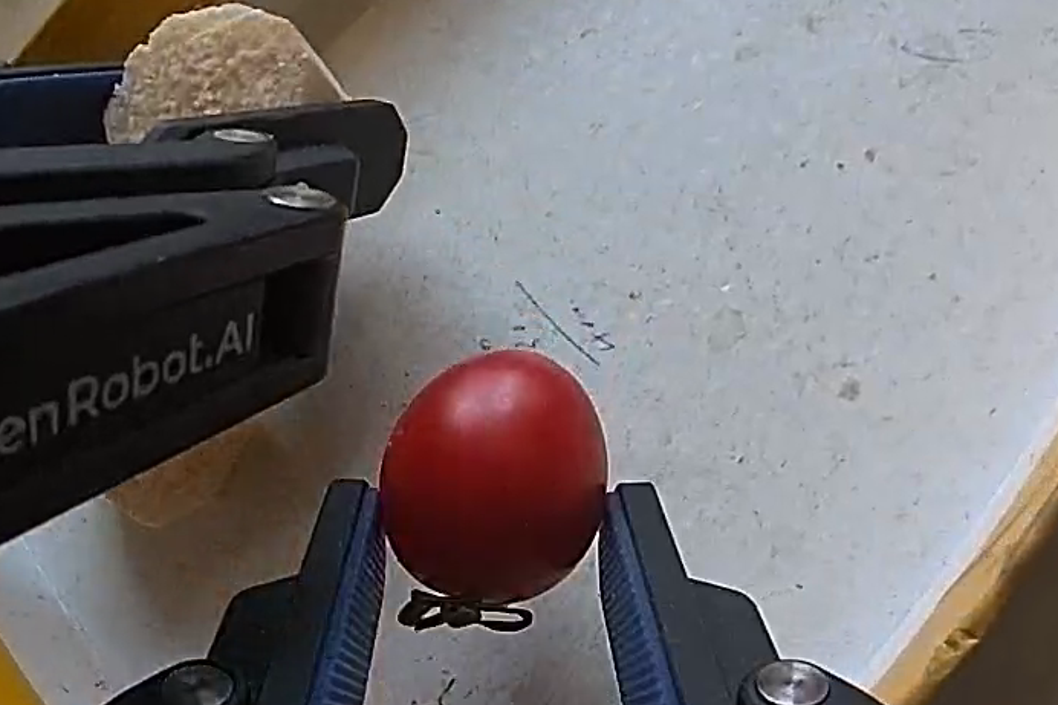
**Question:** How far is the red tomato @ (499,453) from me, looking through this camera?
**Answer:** Maybe 111 mm.

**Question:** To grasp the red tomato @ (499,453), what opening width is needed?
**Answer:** Just about 29 mm.

